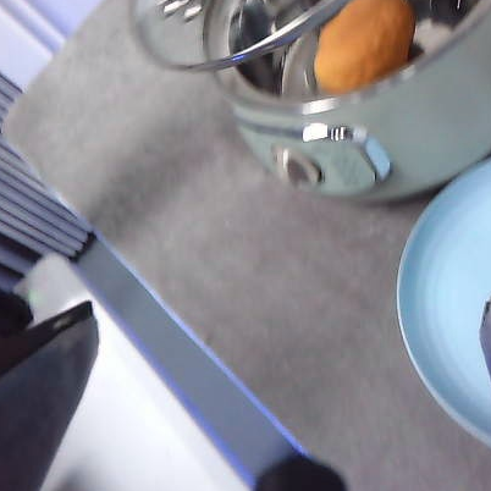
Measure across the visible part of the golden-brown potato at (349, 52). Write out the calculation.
Physical size ≈ 8.4 cm
Edge pixels: (315, 75), (412, 10)
Size in pixels = √((412 − 315)² + (75 − 10)²) = 117 px
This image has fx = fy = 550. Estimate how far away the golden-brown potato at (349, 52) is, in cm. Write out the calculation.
Depth = focal length × physical size / size in pixels = 550 × 8.4 / 117 = 39.5 cm
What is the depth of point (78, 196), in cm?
63.2
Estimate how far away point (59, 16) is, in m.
1.374
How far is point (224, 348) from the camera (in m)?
0.447
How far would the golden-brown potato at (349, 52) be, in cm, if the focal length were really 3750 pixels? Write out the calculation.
Depth = focal length × physical size / size in pixels = 3750 × 8.4 / 117 = 269.2 cm
